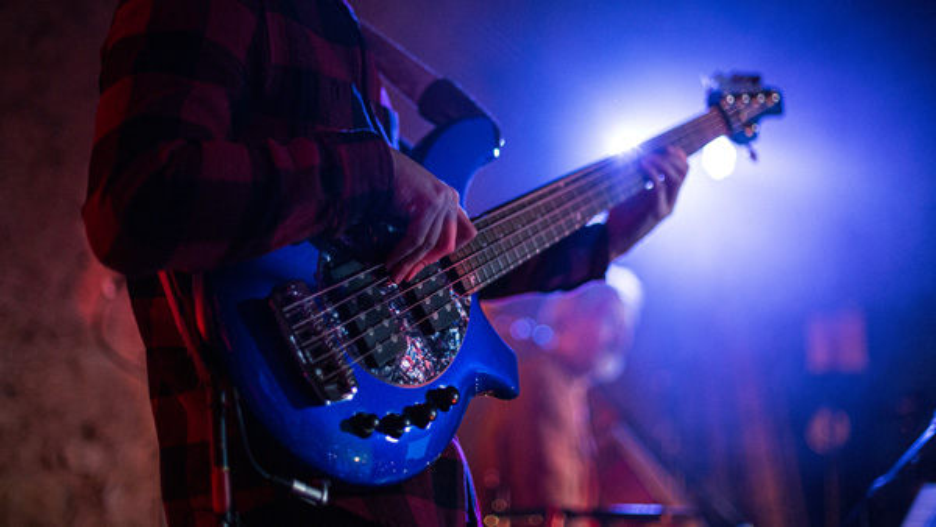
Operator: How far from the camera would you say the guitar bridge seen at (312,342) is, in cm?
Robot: 53.0cm.
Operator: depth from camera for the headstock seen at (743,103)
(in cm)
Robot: 125.4cm.
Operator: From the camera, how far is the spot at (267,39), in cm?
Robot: 56.1cm.
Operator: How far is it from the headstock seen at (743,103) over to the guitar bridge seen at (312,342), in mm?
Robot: 1066mm.
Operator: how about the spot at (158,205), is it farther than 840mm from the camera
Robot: No.
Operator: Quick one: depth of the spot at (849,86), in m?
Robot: 1.630m.
